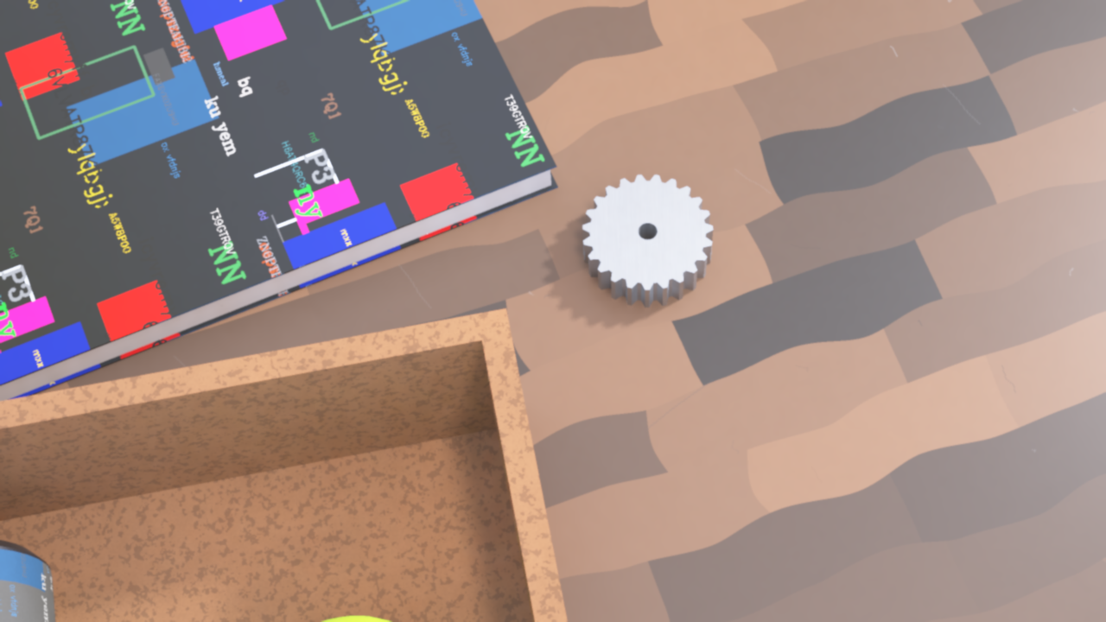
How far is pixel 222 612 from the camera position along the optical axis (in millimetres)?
645

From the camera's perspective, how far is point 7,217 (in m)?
0.698

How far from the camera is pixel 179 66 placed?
2.371ft

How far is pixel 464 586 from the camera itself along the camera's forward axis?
25.44 inches

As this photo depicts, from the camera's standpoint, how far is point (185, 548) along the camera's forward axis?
2.150ft

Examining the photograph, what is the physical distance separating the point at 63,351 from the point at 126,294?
0.096ft

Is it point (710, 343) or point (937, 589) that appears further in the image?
point (710, 343)

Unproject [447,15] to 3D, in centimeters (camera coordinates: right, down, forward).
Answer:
(-3.9, -10.9, 72.8)

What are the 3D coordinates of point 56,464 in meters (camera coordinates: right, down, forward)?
(-0.159, 0.049, 0.629)

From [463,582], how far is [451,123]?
169mm

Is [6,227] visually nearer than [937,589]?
No

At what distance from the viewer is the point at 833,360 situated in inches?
26.76

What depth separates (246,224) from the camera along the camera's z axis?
27.28 inches

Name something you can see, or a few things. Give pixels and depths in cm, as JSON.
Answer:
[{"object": "gear", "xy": [647, 240], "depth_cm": 68.7}]

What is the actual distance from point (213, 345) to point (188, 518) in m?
0.065

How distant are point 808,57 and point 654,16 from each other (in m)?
0.060

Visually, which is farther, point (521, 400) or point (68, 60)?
point (68, 60)

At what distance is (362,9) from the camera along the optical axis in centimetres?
73.1
